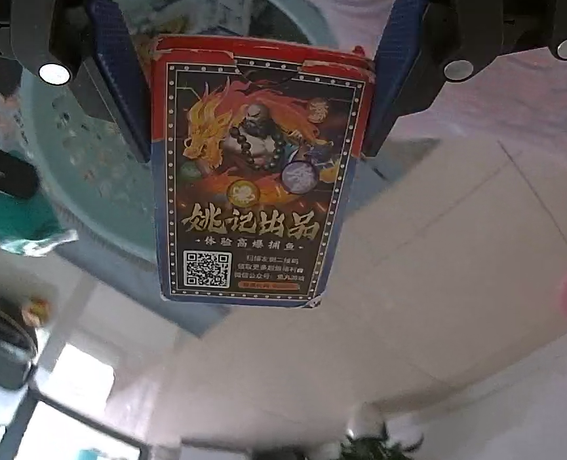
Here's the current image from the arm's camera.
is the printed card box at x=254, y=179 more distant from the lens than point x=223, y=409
nope
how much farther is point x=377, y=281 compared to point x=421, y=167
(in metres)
0.27 m
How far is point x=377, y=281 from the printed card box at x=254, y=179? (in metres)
1.20 m
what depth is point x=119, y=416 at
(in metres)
2.27 m
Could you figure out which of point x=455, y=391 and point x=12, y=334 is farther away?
point x=455, y=391
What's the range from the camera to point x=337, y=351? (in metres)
1.52 m
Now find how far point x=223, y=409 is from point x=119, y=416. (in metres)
0.85 m
